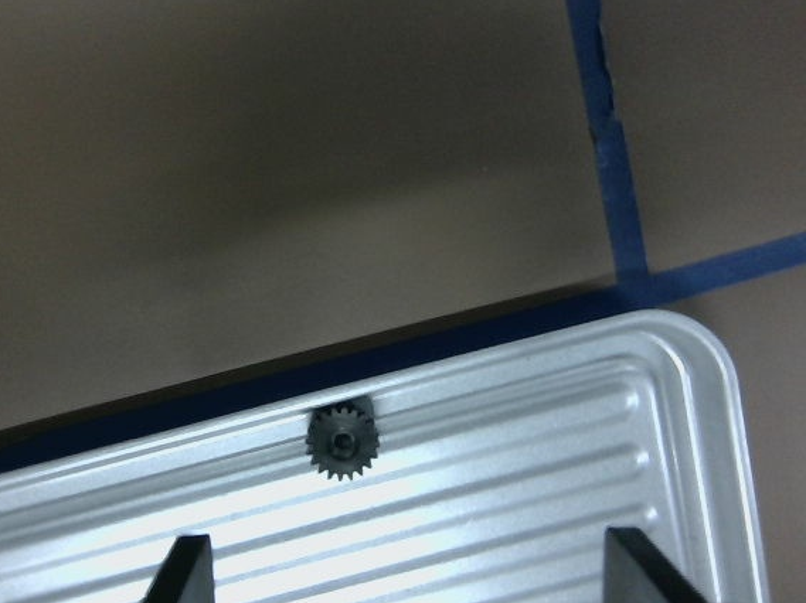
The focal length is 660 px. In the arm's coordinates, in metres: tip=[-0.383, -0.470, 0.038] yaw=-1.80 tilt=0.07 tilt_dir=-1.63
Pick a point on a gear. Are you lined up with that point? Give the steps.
Gear: at (342, 439)
Going straight down, the gripper lands at: (384, 483)
Gap right in the picture ≈ -0.013 m
Gap up in the picture ≈ 0.017 m
Picture right, in the arm's axes = (cos(yaw), sin(yaw)) = (cos(-1.80), sin(-1.80)) = (-0.227, -0.974)
Picture up, in the arm's axes = (-sin(yaw), cos(yaw)) = (0.974, -0.227)
Move = gap right × picture right + gap up × picture up = -0.013 × (-0.227, -0.974) + 0.017 × (0.974, -0.227) = (0.020, 0.009) m
Goal = tip + move = (-0.383, -0.470) + (0.020, 0.009) = (-0.363, -0.461) m
Distance to move = √(0.020² + 0.009²) = 0.022 m
Lined up (within 0.02 m)? 0.022 ≥ 0.02, so no
